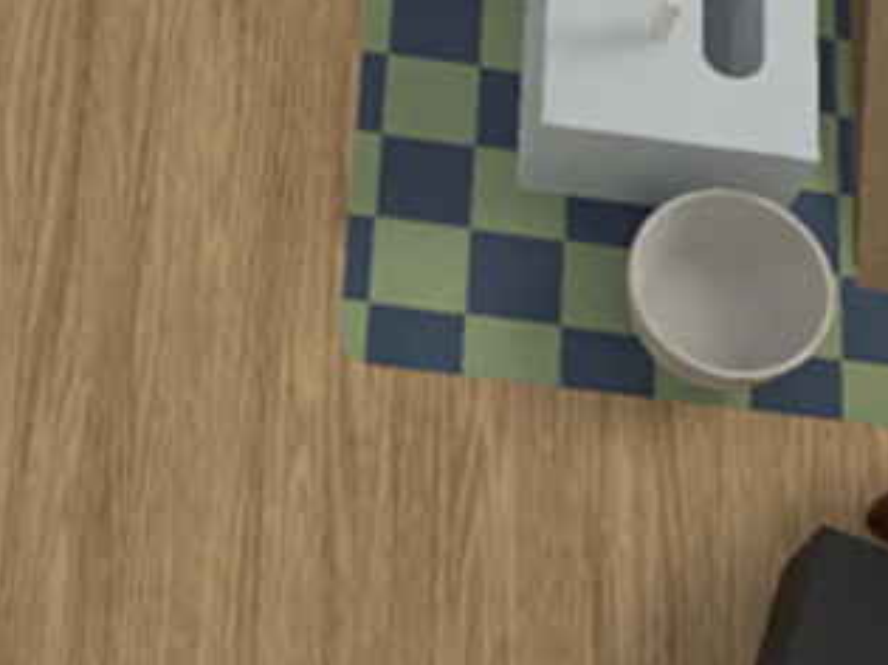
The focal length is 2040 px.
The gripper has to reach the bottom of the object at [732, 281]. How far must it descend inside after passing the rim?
3 cm.

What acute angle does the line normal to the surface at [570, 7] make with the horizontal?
90°.

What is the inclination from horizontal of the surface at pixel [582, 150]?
90°.

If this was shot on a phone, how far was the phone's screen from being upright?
62°.

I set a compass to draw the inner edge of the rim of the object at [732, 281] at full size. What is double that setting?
8 cm.

